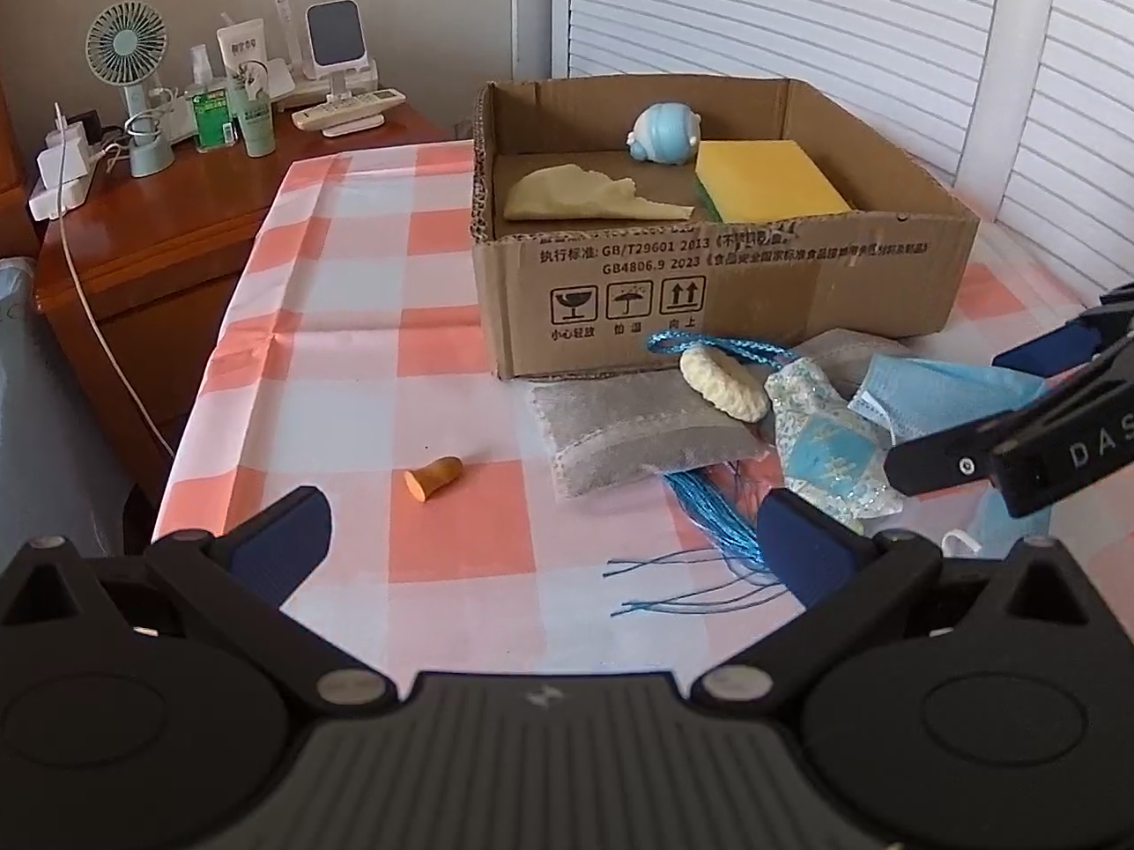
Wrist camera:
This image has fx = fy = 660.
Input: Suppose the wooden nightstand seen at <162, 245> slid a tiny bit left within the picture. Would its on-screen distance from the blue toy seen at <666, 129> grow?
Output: yes
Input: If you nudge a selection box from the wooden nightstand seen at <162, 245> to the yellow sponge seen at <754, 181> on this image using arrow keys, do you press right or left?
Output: right
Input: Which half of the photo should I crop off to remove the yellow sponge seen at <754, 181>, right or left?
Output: right
